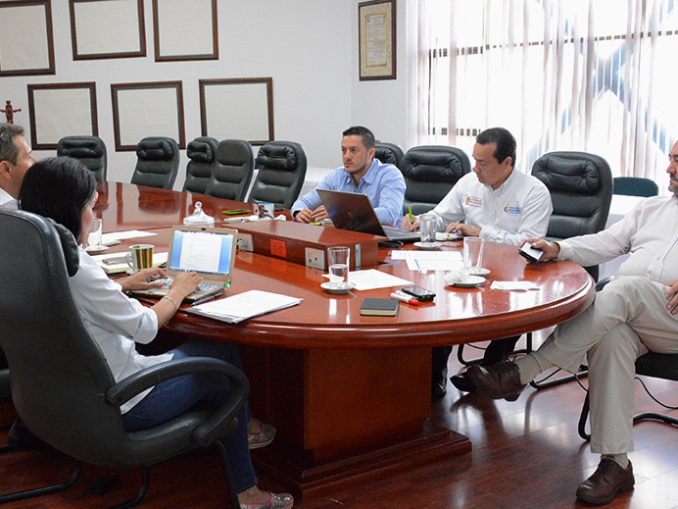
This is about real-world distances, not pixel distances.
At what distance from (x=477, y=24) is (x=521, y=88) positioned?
28.1 inches

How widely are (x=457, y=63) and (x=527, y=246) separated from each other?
4162mm

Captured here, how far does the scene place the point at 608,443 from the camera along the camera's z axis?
7.89 feet

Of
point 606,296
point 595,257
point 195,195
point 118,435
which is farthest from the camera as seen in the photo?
point 195,195

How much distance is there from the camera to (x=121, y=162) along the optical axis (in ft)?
26.5

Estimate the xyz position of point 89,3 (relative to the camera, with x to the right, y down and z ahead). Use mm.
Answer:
(-2571, -2588, 7779)

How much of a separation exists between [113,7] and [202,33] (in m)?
0.96

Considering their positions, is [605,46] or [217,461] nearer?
[217,461]

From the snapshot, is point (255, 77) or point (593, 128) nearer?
point (593, 128)

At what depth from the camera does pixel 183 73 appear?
311 inches

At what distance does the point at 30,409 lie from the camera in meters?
1.83

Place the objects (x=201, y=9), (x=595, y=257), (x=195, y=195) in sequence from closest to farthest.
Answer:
(x=595, y=257) → (x=195, y=195) → (x=201, y=9)

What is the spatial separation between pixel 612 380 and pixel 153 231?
2.08 metres

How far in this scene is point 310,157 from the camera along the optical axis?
321 inches

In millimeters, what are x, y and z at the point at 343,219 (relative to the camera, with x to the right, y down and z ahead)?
(17, -141, 3068)

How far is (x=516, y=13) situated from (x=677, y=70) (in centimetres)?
140

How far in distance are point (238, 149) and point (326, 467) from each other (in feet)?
10.7

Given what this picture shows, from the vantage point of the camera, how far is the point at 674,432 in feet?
9.45

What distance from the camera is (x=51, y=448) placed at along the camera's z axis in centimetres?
265

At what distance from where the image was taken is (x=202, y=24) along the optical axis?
7803mm

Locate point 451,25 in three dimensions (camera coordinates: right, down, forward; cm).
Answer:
(93, -191, 646)

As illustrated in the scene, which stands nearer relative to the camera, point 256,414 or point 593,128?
point 256,414

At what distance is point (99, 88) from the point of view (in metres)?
7.92
